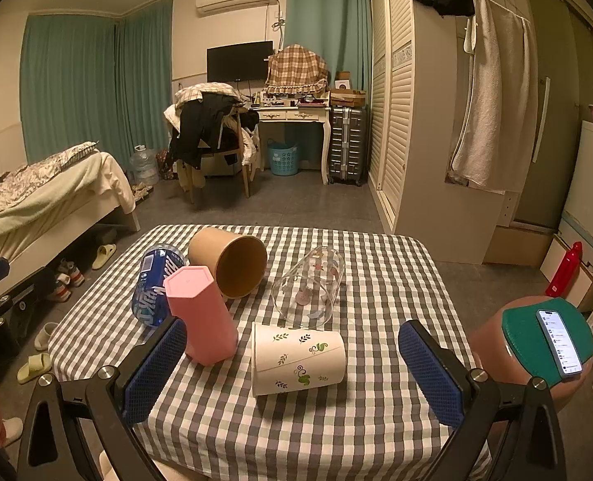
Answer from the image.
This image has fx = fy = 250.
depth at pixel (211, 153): 175 cm.
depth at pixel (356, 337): 28 cm.
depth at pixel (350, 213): 180 cm.
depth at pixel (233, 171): 240 cm.
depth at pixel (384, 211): 157 cm.
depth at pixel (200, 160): 171 cm.
